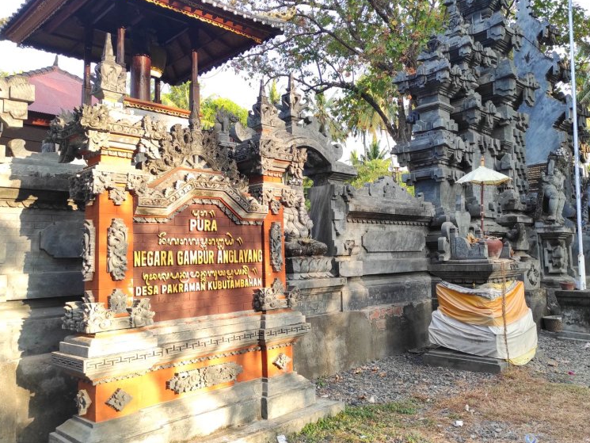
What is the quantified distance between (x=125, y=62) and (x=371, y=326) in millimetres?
7679

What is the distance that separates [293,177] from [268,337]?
220cm

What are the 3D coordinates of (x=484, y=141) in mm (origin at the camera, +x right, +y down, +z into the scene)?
(4516, -1907, 11192)

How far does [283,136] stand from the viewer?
6558mm

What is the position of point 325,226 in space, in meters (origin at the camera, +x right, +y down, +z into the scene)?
(0.49, 0.07, 7.47)

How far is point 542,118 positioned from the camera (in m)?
13.2

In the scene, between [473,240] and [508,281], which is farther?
[473,240]

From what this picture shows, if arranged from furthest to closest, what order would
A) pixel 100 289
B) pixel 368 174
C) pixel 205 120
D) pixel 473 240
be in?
pixel 368 174, pixel 205 120, pixel 473 240, pixel 100 289

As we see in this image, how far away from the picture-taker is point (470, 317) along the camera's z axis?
736 cm

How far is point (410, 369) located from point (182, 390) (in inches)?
163

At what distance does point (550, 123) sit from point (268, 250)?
11002 millimetres

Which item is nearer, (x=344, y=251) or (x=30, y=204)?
(x=30, y=204)

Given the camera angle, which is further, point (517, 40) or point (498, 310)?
point (517, 40)

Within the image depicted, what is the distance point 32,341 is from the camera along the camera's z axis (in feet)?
15.0

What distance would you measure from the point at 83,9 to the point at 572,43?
11.5 meters

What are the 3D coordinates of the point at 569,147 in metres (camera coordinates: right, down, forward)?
(7.81, -2.10, 13.28)

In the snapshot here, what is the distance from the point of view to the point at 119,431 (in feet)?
12.8

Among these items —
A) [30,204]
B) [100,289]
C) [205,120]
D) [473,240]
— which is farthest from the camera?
[205,120]

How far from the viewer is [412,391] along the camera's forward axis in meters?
6.33

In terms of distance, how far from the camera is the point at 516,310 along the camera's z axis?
25.0 feet

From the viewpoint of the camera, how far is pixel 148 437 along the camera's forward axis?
13.1 feet

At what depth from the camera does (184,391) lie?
4460 mm

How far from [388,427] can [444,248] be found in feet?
15.8
